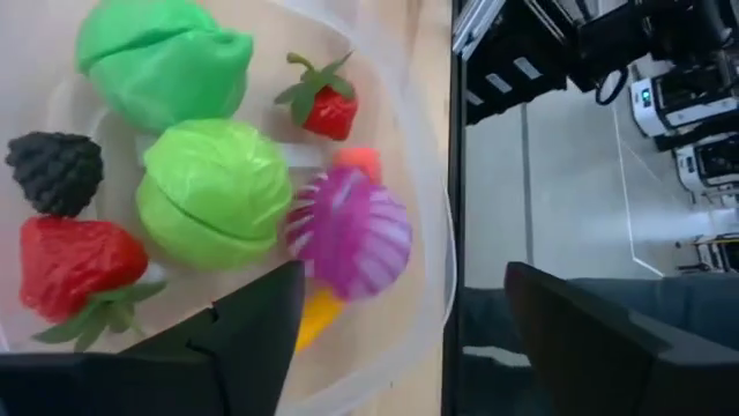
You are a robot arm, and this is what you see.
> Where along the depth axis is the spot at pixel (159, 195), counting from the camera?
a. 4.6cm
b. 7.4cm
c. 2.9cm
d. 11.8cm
d
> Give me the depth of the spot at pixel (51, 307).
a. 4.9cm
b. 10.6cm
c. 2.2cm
b
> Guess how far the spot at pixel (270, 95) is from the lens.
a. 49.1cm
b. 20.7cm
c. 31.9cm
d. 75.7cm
b
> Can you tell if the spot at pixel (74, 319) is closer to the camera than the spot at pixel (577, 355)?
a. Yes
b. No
b
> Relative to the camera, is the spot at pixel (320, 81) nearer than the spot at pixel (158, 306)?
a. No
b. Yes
a
